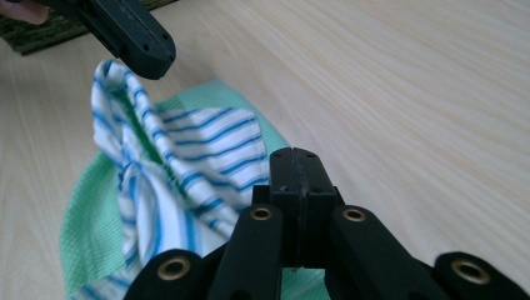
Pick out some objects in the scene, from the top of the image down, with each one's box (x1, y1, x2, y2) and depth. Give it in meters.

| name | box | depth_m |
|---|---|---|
| dark green woven mat | [0, 0, 176, 55] | 0.267 |
| green cloth | [60, 81, 329, 300] | 0.161 |

